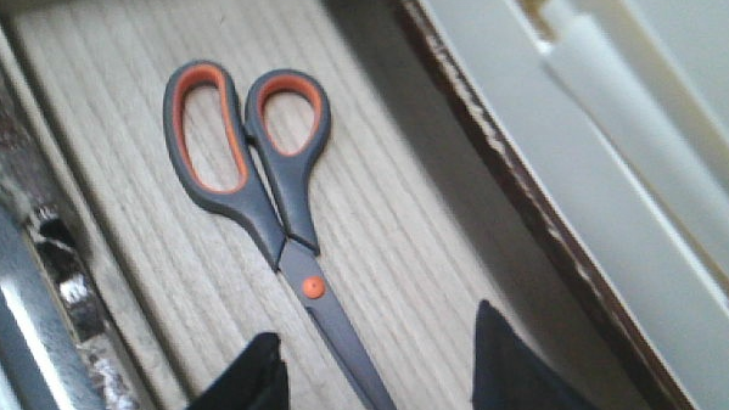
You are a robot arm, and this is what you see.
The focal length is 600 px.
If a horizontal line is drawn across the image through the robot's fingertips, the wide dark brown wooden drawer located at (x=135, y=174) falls above it.
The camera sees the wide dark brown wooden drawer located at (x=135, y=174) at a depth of 26cm.
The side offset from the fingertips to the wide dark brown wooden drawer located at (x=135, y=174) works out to 11cm to the left.
